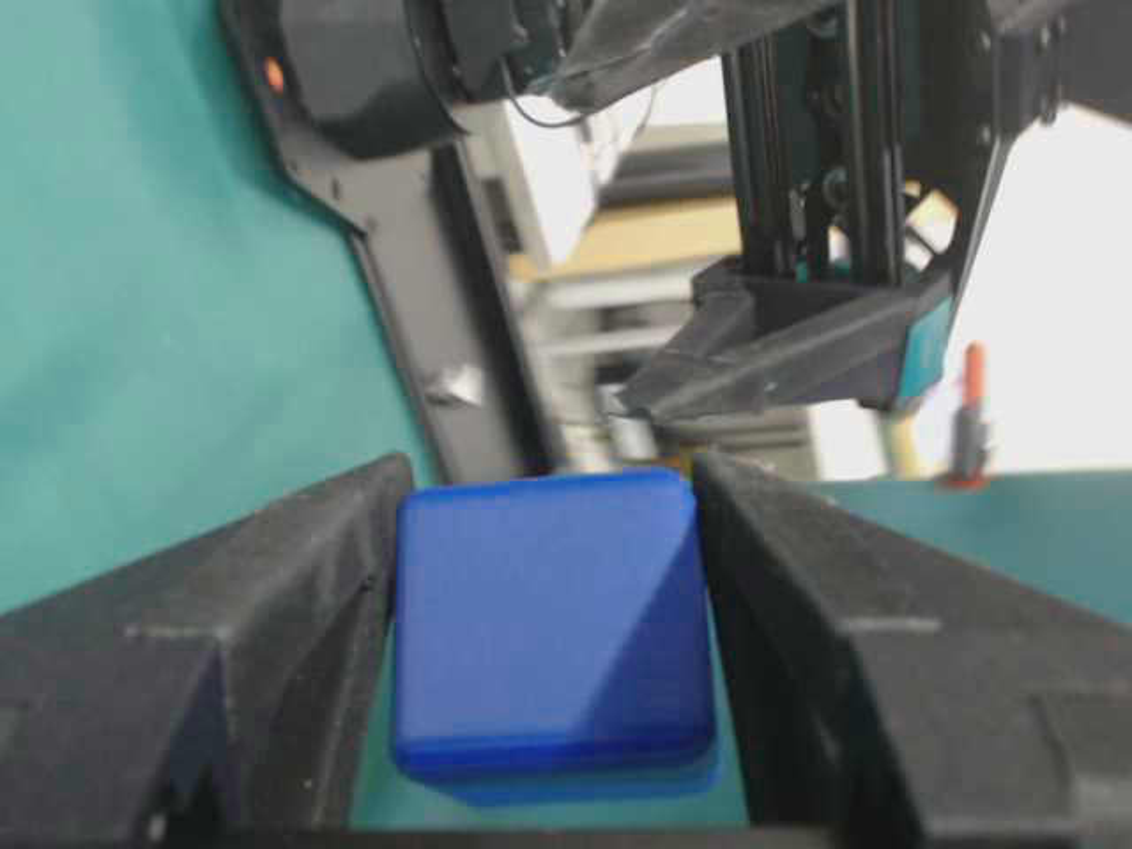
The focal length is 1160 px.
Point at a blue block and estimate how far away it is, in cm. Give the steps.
Pixel: (552, 662)
Opposite edges: (396, 644), (707, 622)
Span in the image = √((707 - 396)² + (644 - 622)²) = 312 px
Physical span ≈ 3.7 cm
Distance from the camera = focal length × physical span / span in the image = 1160 × 3.7 / 312 = 13.8 cm
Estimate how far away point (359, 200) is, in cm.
60.9
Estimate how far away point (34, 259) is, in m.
0.440
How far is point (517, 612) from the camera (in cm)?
13.6
